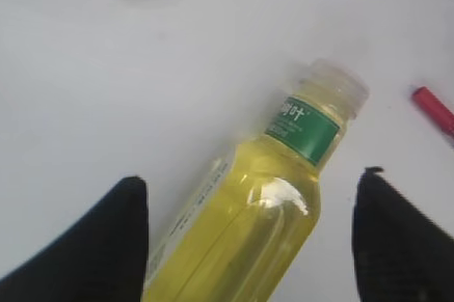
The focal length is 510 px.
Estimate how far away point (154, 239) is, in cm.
32.3
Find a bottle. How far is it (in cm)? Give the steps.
Position in the image: (232, 244)
Endpoints: (202, 184), (299, 246)
Size in pixels = √((299 - 202)² + (246 - 184)²) = 115 px
Real size ≈ 6.5 cm
Distance = focal length · real size / size in pixels = 510 · 6.5 / 115 = 28.8 cm
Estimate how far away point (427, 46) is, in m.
0.361
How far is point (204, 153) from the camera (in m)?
0.332
